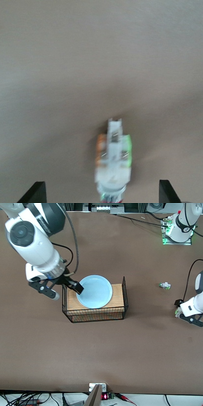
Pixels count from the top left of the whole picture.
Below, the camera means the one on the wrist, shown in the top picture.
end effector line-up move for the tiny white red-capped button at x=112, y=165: right 8 millimeters, up 15 millimeters
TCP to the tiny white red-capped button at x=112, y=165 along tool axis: 7 millimeters
